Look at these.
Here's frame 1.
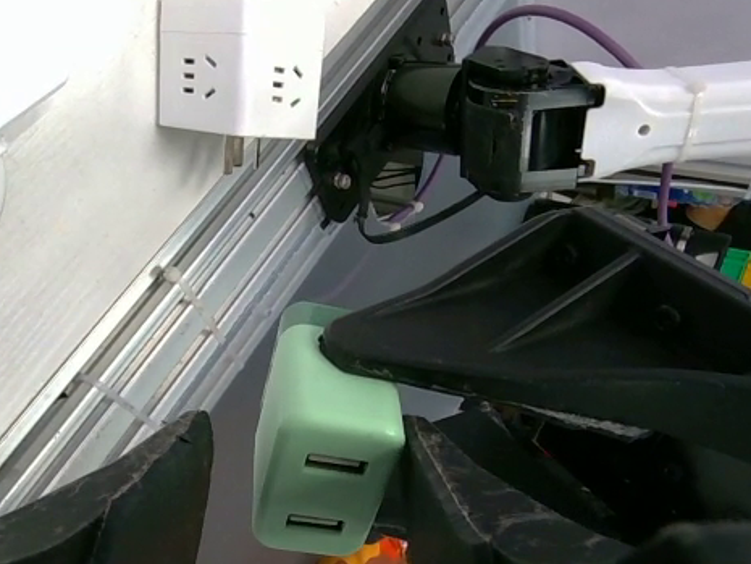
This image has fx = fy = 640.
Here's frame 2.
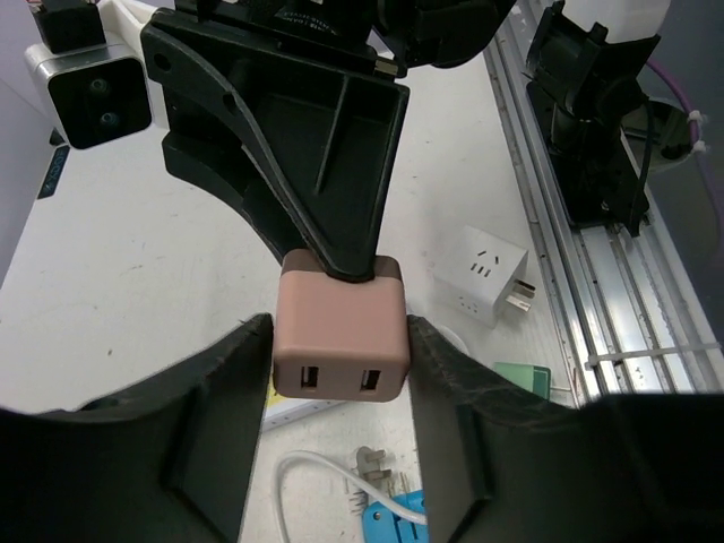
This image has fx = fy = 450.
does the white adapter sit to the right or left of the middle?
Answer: right
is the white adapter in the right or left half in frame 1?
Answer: left
